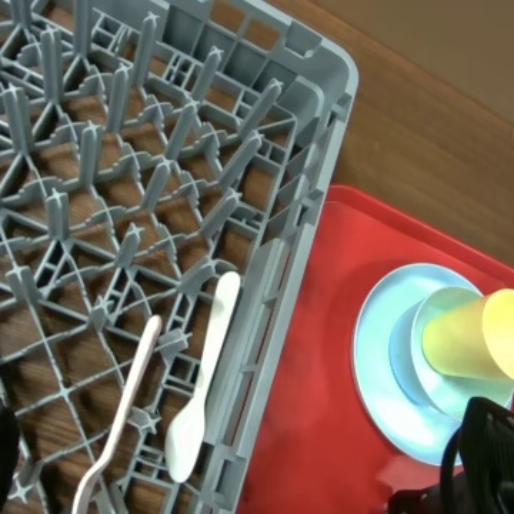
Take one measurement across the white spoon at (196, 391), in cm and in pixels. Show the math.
True size ≈ 15.5 cm
Opposite edges: (172, 477), (231, 271)
Size in the image = √((231 - 172)² + (477 - 271)²) = 214 px
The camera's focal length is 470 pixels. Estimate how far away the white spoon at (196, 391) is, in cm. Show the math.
Depth = focal length × true size / size in the image = 470 × 15.5 / 214 = 34.0 cm
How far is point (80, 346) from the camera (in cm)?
34.7
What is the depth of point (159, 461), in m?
0.333
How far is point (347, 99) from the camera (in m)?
0.372
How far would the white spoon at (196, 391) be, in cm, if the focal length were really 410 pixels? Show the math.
Depth = focal length × true size / size in the image = 410 × 15.5 / 214 = 29.7 cm
